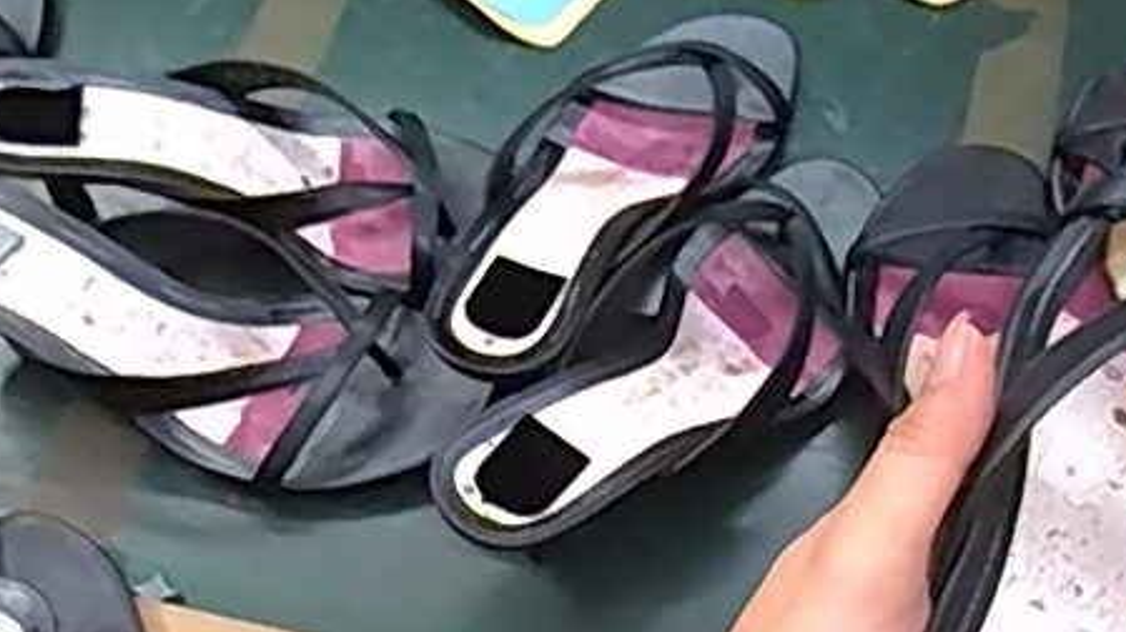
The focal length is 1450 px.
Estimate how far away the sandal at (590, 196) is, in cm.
60.5
